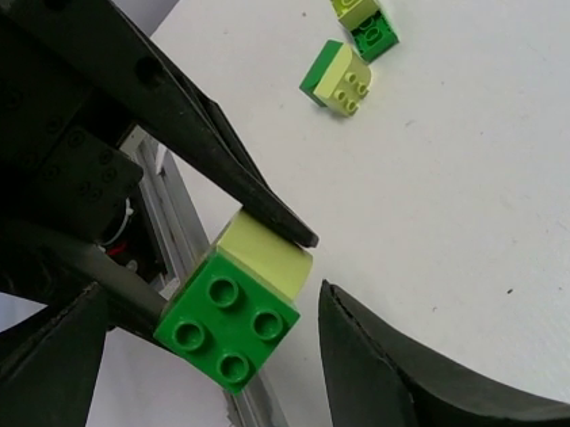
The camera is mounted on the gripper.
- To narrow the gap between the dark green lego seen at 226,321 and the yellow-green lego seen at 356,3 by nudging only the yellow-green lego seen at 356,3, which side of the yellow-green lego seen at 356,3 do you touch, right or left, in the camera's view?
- Right.
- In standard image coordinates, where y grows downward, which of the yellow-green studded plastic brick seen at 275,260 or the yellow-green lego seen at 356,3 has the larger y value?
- The yellow-green studded plastic brick.
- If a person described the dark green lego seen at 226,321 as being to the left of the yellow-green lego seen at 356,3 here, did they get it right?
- Yes.
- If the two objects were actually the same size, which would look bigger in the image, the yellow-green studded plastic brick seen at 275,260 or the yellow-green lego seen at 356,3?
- The yellow-green studded plastic brick.
